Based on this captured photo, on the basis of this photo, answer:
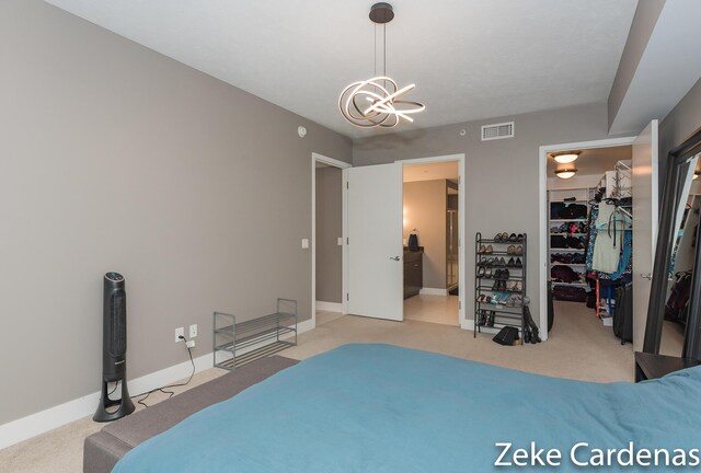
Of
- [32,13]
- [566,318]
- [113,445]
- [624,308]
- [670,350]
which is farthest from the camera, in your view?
[566,318]

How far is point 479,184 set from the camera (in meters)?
4.87

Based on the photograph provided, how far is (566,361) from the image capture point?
3.66m

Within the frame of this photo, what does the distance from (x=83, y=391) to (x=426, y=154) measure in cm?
450

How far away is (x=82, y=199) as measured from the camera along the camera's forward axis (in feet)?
8.51

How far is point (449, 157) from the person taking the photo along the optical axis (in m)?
5.04

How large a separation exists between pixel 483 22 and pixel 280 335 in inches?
142

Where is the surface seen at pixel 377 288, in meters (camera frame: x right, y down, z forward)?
(0.39, 0.75, 5.43)

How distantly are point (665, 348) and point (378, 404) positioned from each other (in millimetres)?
2742

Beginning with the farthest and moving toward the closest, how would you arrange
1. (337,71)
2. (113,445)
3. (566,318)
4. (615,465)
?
(566,318)
(337,71)
(113,445)
(615,465)

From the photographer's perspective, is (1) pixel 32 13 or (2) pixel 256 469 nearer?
(2) pixel 256 469

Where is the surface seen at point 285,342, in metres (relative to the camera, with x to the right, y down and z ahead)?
(-0.73, 1.18, 4.20)

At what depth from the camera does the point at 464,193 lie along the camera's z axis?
4.93m

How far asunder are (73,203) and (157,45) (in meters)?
1.40

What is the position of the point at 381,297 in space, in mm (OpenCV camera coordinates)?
(449, 875, 5391)

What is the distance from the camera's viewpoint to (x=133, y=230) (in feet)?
9.47

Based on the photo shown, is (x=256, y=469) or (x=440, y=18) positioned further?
(x=440, y=18)

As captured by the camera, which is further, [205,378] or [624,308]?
[624,308]

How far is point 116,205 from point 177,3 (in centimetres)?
147

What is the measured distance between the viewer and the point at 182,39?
2891 millimetres

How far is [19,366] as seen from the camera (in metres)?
2.29

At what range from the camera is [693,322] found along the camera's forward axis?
7.95ft

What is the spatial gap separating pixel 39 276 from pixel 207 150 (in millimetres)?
1646
